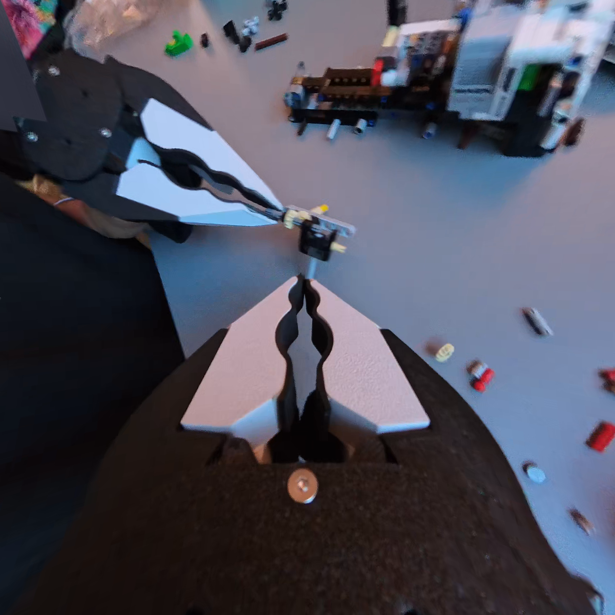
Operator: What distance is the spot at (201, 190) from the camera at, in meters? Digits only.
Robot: 0.168
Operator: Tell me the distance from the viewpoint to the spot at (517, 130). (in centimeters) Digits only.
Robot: 15.7
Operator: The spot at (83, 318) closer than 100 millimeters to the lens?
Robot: No.
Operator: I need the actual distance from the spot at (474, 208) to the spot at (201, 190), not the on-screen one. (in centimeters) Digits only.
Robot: 18.3
